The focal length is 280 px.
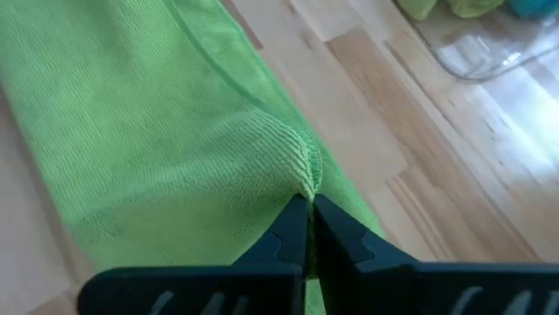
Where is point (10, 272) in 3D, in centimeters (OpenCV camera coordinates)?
(-16.4, 6.9, 17.1)

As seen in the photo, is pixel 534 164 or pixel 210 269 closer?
pixel 210 269

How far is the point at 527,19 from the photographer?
25.4cm

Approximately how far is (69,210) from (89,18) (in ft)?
0.439

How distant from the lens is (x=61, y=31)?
0.639 ft

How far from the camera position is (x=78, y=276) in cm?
17.1

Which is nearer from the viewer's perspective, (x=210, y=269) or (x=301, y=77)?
(x=210, y=269)

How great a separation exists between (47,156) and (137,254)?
0.273 feet

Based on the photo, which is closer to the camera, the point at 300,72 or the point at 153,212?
the point at 153,212

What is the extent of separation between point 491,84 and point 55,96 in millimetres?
323

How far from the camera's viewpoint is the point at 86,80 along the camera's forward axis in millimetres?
187

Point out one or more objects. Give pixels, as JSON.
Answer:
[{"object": "towel", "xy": [307, 168]}]

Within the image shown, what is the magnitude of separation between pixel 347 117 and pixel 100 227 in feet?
0.580

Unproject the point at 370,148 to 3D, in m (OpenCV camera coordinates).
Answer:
(0.065, -0.007, 0.208)

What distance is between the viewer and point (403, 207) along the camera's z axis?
19.6 cm

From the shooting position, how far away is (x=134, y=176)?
17.0 centimetres

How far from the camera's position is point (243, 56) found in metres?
0.213

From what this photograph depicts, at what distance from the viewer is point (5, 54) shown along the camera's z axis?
185mm
